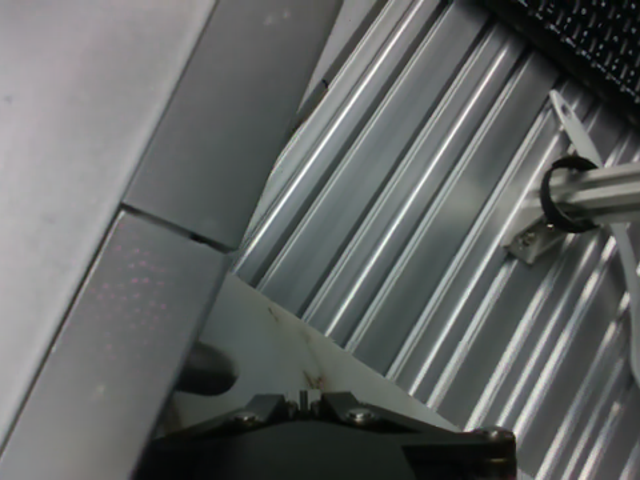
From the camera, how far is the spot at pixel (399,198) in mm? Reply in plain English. Roughly 450 millimetres from the viewpoint.
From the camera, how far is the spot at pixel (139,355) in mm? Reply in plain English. Roughly 114 millimetres from the viewpoint.
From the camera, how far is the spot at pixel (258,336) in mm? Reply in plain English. Roughly 397 millimetres from the viewpoint.
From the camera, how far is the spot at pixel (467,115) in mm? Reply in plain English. Roughly 478 millimetres from the viewpoint.
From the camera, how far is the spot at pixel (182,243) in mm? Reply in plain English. Roughly 118 millimetres from the viewpoint.
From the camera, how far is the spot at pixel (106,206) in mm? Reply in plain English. Roughly 112 millimetres from the viewpoint.
